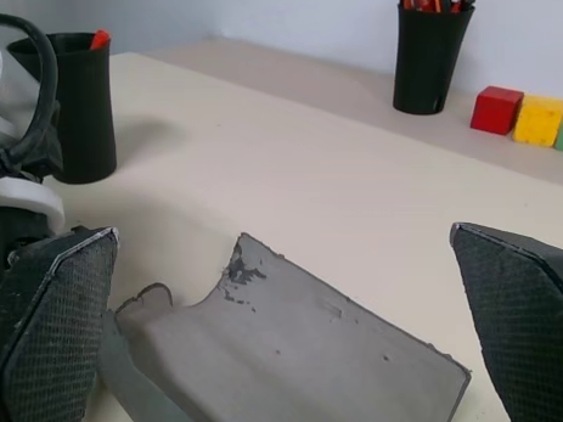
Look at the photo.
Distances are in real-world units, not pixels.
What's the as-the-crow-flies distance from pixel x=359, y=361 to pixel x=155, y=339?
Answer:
About 0.112 m
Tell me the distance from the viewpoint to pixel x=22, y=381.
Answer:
About 0.057 m
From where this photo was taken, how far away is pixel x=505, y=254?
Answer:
About 0.085 m
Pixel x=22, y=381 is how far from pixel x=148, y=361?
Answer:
About 0.205 m
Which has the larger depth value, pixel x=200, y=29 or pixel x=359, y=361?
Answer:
Pixel x=200, y=29
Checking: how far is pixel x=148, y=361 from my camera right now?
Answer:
About 0.250 m
